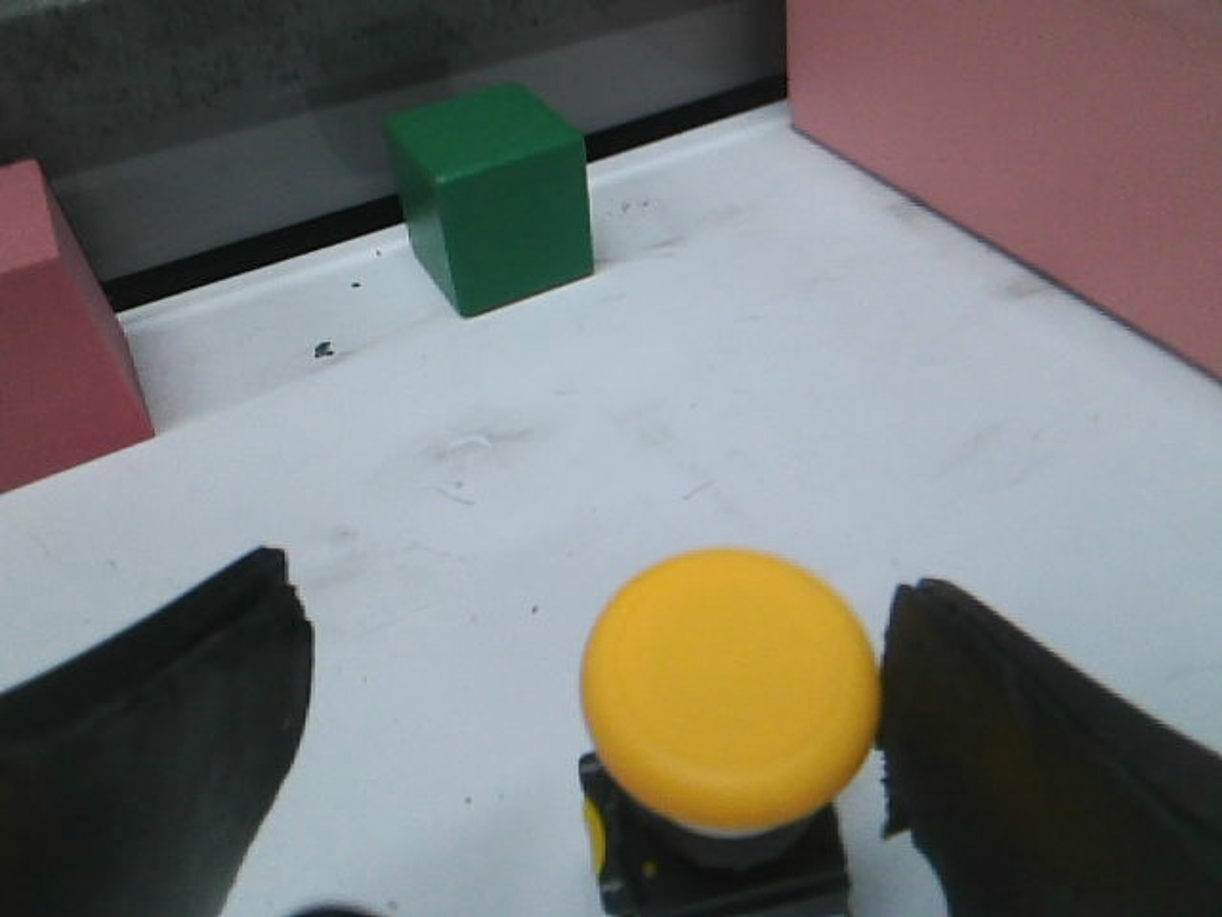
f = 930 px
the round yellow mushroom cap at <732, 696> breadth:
3.6cm
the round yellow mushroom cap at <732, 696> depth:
11.4cm
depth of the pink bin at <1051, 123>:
26.0cm
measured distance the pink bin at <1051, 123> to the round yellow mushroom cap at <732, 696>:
21.4cm
